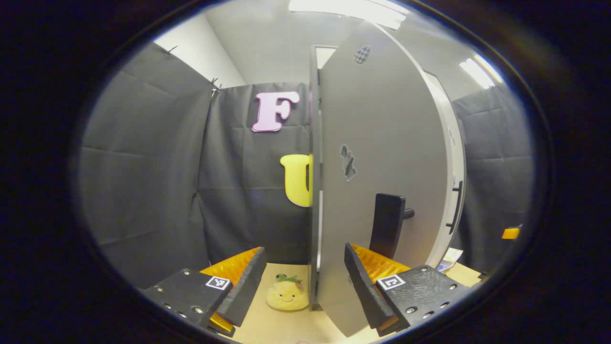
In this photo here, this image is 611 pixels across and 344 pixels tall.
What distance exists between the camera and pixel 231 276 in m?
0.072

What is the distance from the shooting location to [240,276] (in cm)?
7.4
